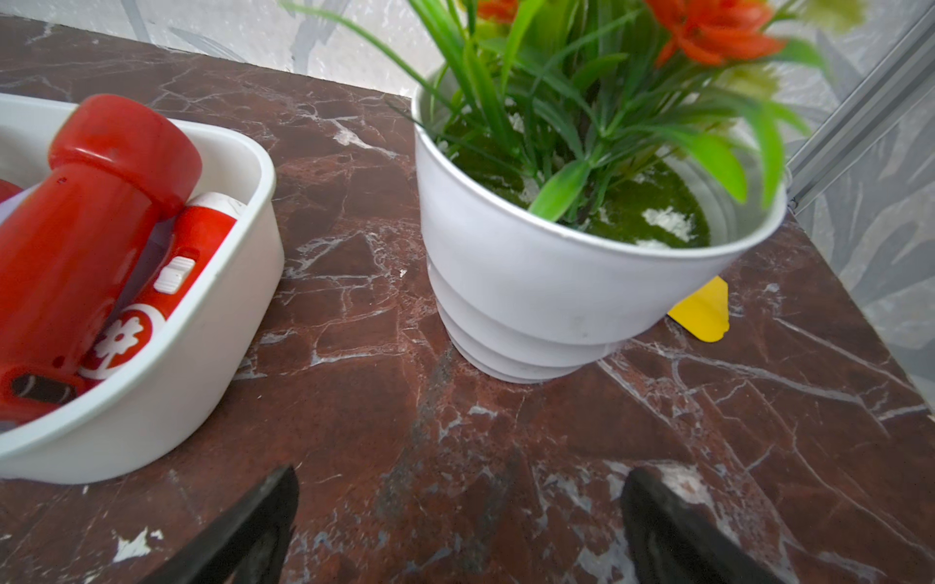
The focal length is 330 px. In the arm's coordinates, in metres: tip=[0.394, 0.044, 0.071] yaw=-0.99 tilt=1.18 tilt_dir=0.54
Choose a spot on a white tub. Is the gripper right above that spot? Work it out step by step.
White tub: pixel (108, 432)
Going straight down, the gripper lands at: (442, 520)
Offset right in the picture ≈ -0.112 m
Offset up in the picture ≈ 0.012 m
Picture right, in the arm's axes = (cos(yaw), sin(yaw)) = (cos(-0.99), sin(-0.99)) = (0.549, -0.836)
Picture up, in the arm's axes = (-sin(yaw), cos(yaw)) = (0.836, 0.549)
Move = offset right × picture right + offset up × picture up = -0.112 × (0.549, -0.836) + 0.012 × (0.836, 0.549) = (-0.051, 0.100) m
Target = tip + move = (0.394, 0.044) + (-0.051, 0.100) = (0.343, 0.144) m
Distance to move = √((-0.051)² + 0.100²) = 0.112 m
Lined up (within 0.02 m)? 0.112 ≥ 0.02, so no
